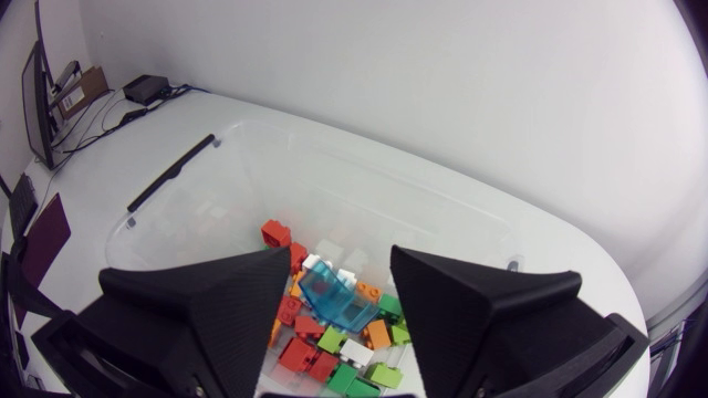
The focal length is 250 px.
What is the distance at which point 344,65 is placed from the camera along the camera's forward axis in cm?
44.8

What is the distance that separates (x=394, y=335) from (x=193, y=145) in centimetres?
52.6

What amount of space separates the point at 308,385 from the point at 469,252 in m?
0.20

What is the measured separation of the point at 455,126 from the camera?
1.397 ft

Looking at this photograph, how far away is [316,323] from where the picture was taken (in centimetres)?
23.7

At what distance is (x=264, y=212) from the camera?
12.00 inches

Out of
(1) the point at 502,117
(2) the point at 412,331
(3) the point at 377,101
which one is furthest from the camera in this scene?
(3) the point at 377,101

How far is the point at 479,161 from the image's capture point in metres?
0.45

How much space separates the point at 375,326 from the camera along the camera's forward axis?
0.24 meters

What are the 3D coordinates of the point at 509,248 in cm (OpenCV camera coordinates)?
(12.4, 4.7, 15.6)

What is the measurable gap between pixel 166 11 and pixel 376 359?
1.03 metres

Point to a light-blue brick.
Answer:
[332, 295]

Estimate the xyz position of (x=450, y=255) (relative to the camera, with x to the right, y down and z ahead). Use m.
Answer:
(0.094, 0.061, 0.202)

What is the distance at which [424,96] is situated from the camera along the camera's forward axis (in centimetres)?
41.9

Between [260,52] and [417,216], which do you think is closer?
[417,216]

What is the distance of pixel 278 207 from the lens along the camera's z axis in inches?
11.14

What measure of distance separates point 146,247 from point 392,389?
289mm

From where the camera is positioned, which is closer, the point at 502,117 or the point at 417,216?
the point at 417,216
